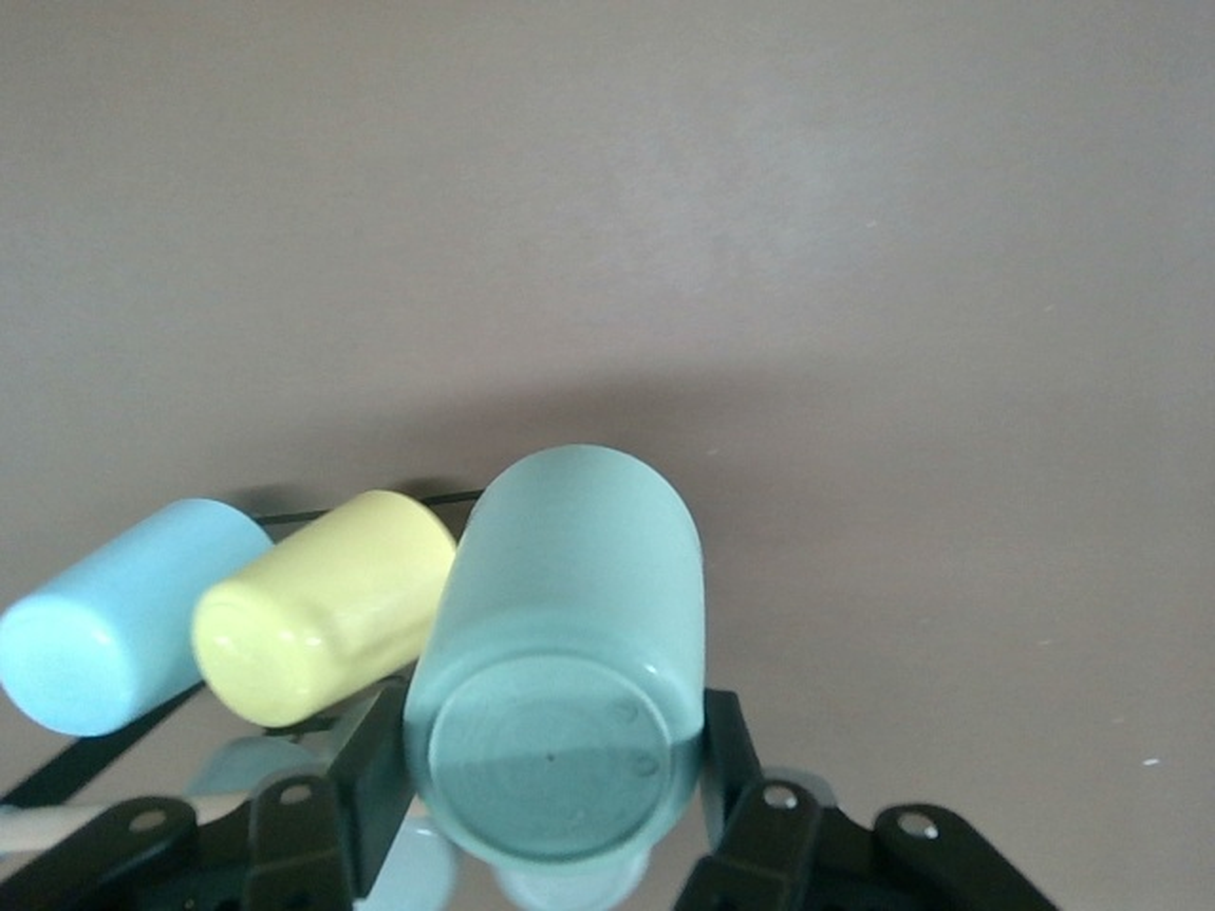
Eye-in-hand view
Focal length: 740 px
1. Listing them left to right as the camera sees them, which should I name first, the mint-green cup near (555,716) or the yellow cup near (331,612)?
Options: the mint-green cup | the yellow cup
the yellow cup
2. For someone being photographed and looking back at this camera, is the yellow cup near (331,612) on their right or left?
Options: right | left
right
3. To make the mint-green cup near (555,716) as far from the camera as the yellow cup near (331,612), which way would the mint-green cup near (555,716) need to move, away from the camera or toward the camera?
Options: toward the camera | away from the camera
away from the camera
